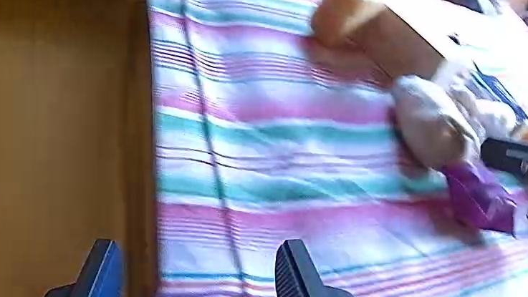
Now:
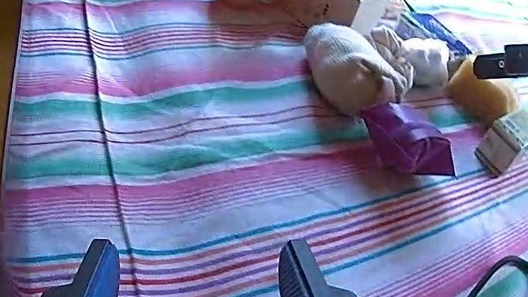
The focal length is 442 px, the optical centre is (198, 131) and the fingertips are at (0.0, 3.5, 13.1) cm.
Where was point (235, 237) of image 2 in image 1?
[334, 272]
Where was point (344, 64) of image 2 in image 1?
[433, 120]
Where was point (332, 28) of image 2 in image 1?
[420, 82]
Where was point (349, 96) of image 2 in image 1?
[435, 150]
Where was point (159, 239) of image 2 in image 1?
[265, 266]
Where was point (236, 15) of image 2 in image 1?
[327, 54]
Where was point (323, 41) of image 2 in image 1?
[414, 94]
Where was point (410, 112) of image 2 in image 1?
[484, 172]
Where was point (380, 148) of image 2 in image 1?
[457, 202]
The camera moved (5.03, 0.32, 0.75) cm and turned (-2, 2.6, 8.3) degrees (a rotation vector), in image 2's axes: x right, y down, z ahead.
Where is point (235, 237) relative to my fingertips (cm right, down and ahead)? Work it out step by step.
Match in image 1: (334, 272)
Lens distortion: too large to triangulate
Estimated depth: about 20.5 cm
Right of the camera: about 1.8 cm
Down from the camera: about 5.1 cm
Offset = (right, down, depth) - fingertips = (1.8, 5.1, 20.5) - (0.0, 3.5, 13.1) = (1.8, 1.6, 7.4) cm
Would closing now pinch that exact spot? no
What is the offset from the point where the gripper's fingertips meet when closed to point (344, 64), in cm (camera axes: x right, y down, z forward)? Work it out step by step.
Match in image 1: (433, 120)
Lens distortion: too large to triangulate
Estimated depth: about 26.2 cm
Right of the camera: about 9.1 cm
Down from the camera: about -4.2 cm
Offset = (right, down, depth) - fingertips = (9.1, -4.2, 26.2) - (0.0, 3.5, 13.1) = (9.1, -7.7, 13.1) cm
Would closing now pinch that exact spot? no
